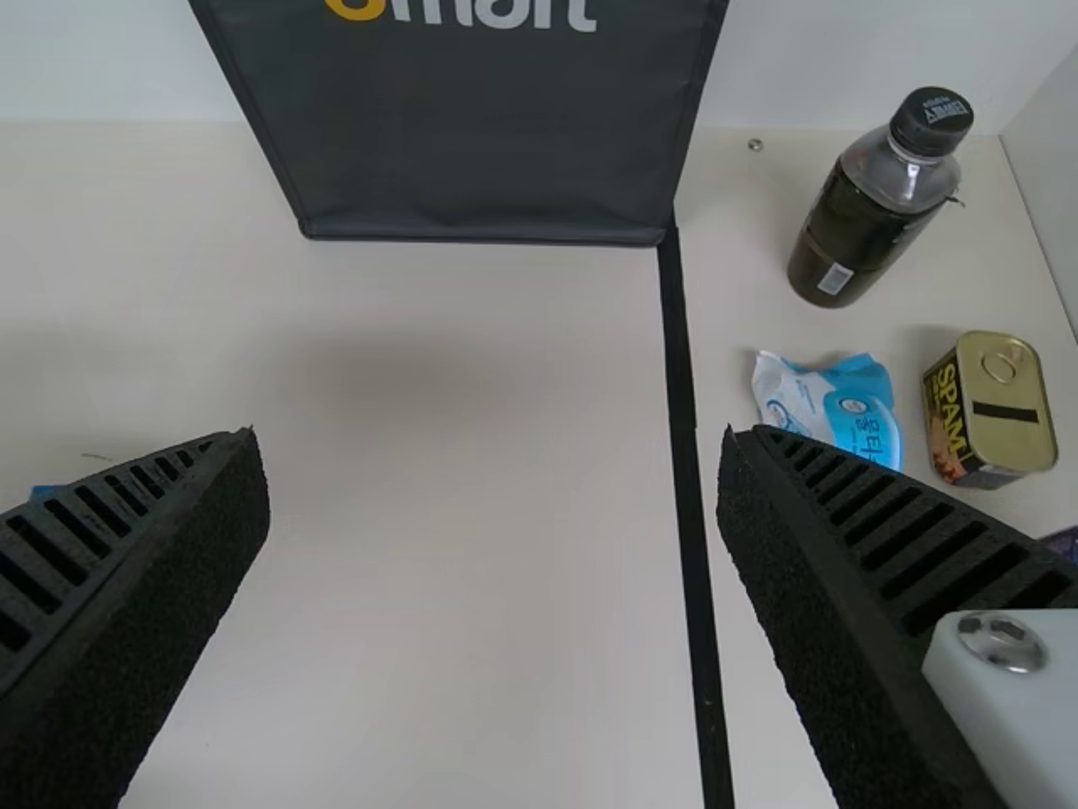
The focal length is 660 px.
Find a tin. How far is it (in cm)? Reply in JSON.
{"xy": [996, 410], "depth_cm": 44.3}
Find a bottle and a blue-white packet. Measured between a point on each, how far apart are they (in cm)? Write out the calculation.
Bottle: pixel (859, 221), depth ≈ 44.3 cm
Blue-white packet: pixel (836, 407), depth ≈ 42.9 cm
Difference in the image plane ≈ 12.7 cm
Depth difference = 44.3 − 42.9 = 1.4 cm
Straight-line distance = √(difference in the image plane² + depth difference²) = √(12.7² + 1.4²) = 12.8 cm
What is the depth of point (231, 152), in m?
0.584
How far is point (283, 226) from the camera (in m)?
0.550
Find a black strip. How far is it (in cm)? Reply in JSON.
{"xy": [689, 455], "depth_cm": 47.0}
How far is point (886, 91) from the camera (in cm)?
58.7
